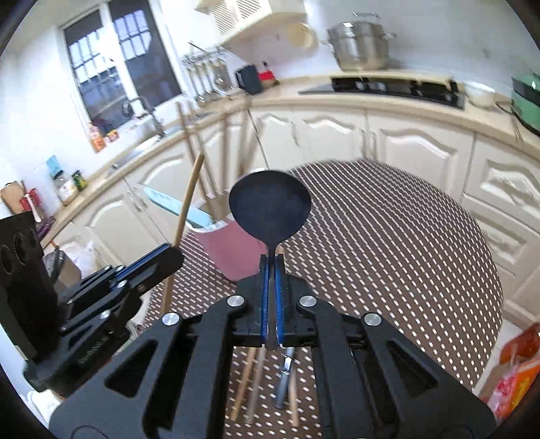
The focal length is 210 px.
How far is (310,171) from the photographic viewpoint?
47.1 centimetres

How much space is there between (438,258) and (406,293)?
75 mm

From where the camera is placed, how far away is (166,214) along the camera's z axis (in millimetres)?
1124

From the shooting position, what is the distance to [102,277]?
120 millimetres

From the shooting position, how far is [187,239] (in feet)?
1.299

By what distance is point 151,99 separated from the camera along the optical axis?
131.1 cm

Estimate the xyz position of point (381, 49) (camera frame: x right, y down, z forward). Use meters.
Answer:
(0.474, -0.687, 0.606)

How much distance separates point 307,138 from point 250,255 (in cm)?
82.6

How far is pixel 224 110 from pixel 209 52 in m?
0.788

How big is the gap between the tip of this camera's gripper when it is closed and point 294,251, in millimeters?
182

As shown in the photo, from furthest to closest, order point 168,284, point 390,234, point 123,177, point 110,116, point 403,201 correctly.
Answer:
point 110,116 → point 123,177 → point 403,201 → point 390,234 → point 168,284

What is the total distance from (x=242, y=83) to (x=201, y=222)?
4.395 feet

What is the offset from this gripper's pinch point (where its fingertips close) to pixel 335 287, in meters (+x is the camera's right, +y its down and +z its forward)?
(0.080, 0.063, 0.113)

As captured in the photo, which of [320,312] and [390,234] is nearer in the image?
[320,312]

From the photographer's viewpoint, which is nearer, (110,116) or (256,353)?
(256,353)

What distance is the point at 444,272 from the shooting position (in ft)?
0.633

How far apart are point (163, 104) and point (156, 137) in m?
0.312

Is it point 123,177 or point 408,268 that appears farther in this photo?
point 123,177

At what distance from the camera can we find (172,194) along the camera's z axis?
1.107 meters

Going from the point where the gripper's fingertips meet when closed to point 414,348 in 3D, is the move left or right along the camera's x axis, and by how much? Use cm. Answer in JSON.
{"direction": "right", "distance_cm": 4.6}

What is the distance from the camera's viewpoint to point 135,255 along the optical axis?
1.069 meters

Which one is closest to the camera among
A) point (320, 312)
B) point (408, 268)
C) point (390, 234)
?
point (320, 312)

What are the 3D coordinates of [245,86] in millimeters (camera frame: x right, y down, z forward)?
(-185, -852, 1282)

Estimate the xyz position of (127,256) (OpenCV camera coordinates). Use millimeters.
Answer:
(-885, 299, 1035)

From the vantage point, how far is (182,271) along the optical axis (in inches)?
13.13

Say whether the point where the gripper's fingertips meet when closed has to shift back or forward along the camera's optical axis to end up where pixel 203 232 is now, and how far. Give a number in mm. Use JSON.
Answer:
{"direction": "forward", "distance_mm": 102}

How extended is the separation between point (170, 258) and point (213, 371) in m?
0.109
